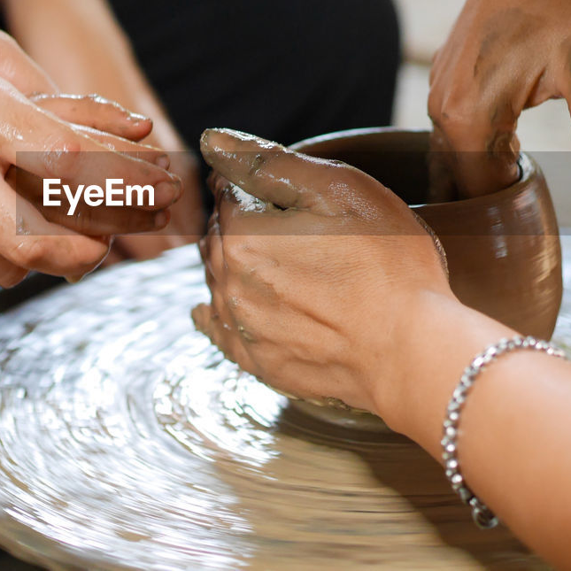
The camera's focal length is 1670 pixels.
**Looking at this photo, what's the depth of the point at (x=42, y=196)? Roughly is fine.**
around 707 mm

**What is the direct line distance between the point at (x=42, y=196) and the silver beaded bracelet located at (x=456, y=418)? Roughly is fine.**
around 202 mm

**Less than 900 mm between the lens and the silver beaded bracelet? Reply YES or NO.**
YES

**What's the camera-distance offset of the point at (x=96, y=57) beyond the point at (x=367, y=307)? Roughly is fine.**
around 387 mm

